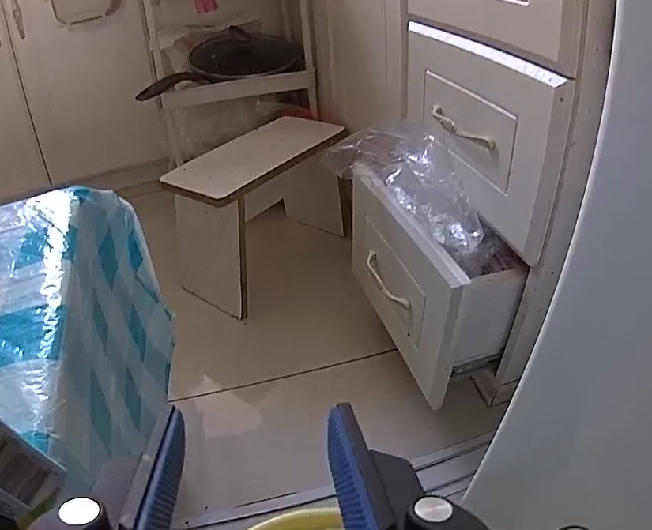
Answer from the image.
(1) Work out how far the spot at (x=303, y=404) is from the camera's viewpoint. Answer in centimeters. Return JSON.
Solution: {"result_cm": 74.8}
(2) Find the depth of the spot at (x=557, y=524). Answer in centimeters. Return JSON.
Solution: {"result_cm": 29.9}
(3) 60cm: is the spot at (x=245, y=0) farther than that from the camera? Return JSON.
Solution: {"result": true}
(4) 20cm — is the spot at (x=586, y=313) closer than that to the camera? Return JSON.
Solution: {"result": false}
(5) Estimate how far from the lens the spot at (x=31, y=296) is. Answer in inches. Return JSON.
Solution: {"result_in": 11.9}
